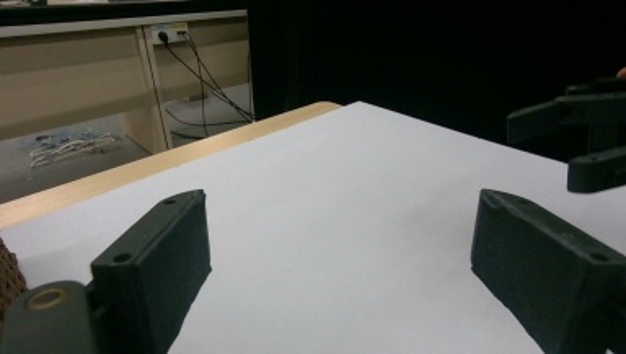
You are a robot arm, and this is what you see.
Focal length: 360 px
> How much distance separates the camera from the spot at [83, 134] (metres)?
2.081 m
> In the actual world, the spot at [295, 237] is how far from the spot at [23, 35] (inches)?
57.2 in
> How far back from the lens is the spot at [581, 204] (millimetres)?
422 mm
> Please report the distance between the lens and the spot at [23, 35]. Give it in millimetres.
1249 mm
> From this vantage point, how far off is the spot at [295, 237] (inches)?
14.3 in
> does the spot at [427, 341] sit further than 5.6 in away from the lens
yes
